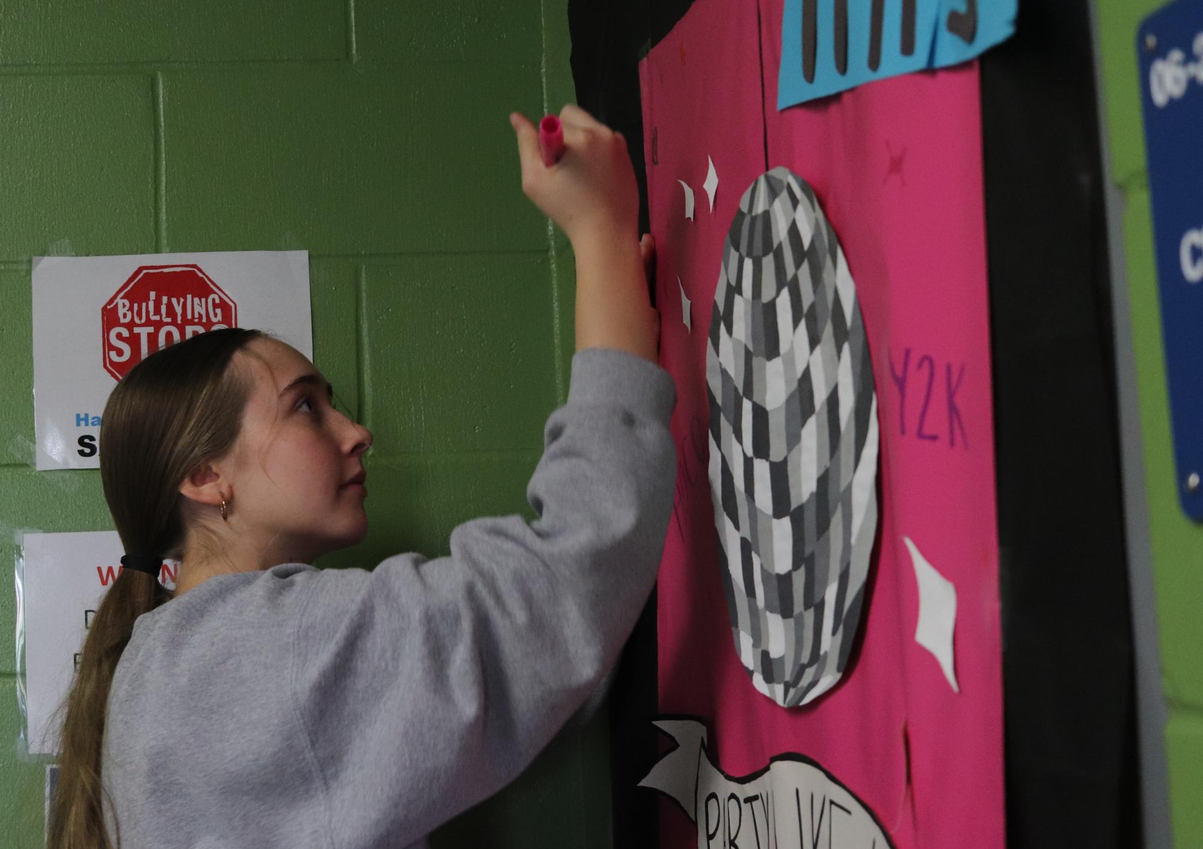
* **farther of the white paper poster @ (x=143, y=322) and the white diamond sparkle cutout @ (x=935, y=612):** The white paper poster
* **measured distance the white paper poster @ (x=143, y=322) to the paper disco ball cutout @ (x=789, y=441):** 0.8 m
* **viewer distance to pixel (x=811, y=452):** 1.2 m
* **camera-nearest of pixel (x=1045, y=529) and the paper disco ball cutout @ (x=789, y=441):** Pixel (x=1045, y=529)
